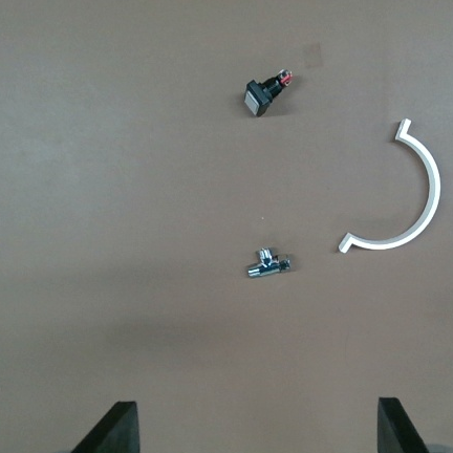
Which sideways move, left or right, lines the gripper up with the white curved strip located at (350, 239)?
right
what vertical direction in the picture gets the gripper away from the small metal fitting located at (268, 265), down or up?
down
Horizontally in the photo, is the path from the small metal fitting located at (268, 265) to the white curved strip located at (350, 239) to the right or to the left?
right
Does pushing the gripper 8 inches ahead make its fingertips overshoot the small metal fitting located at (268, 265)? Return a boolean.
False
